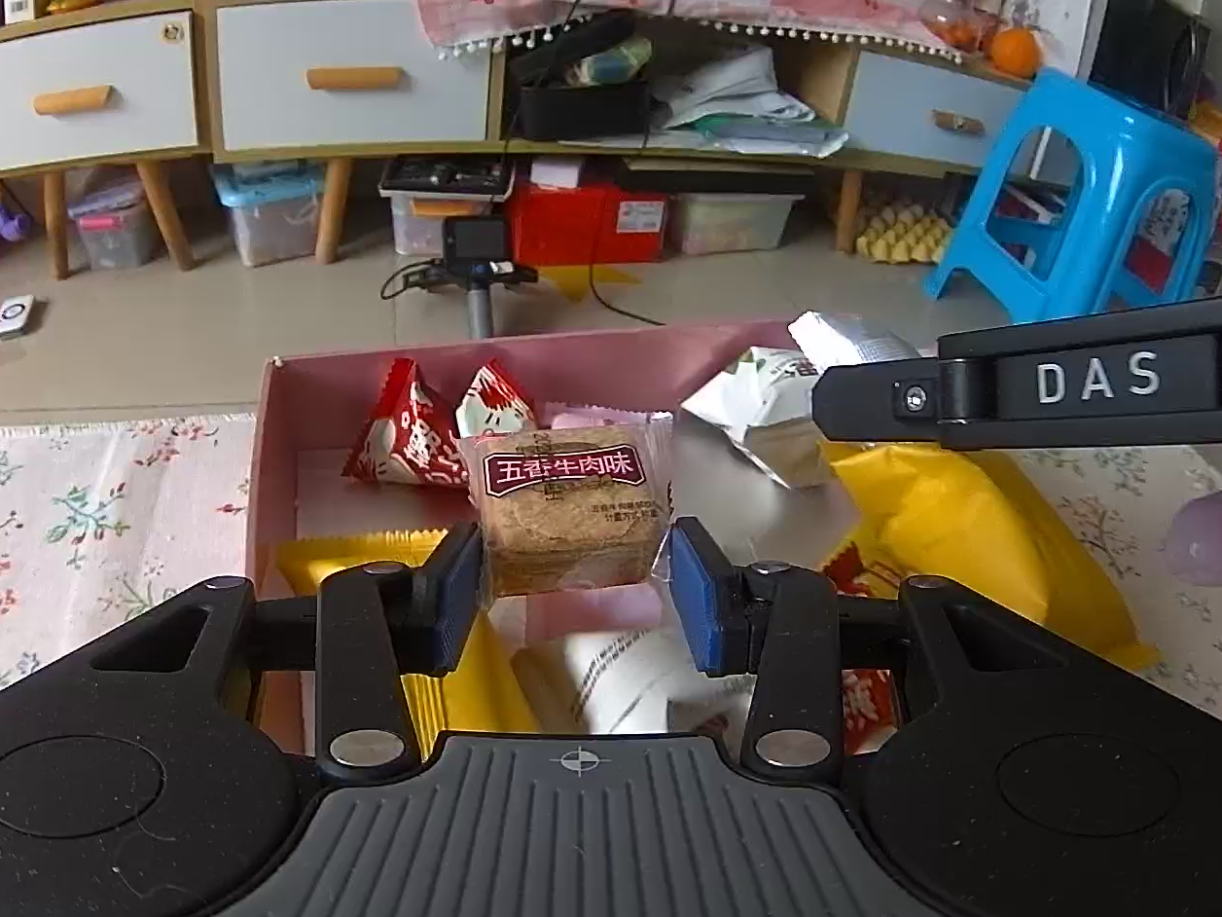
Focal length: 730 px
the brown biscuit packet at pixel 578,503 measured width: 4 cm
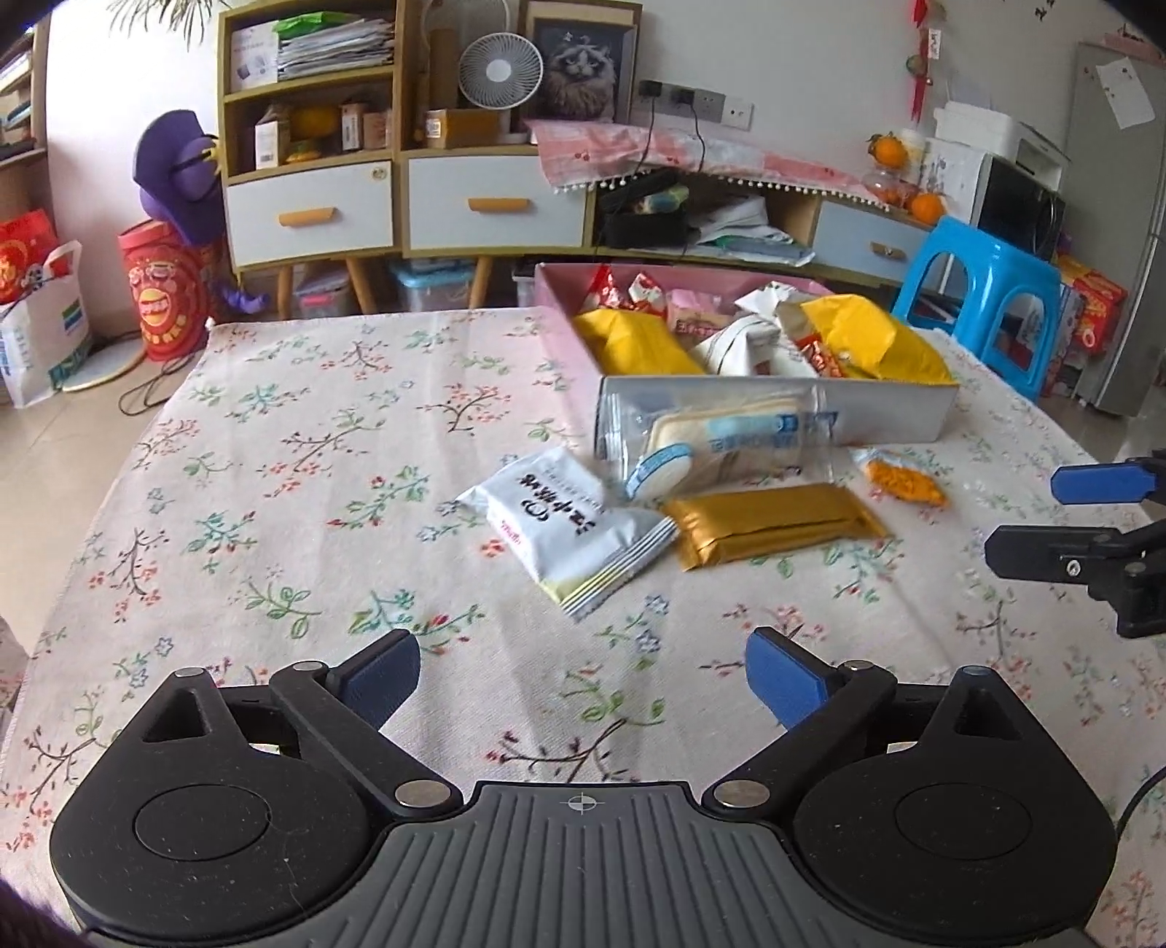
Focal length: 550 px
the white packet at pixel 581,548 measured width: 5 cm
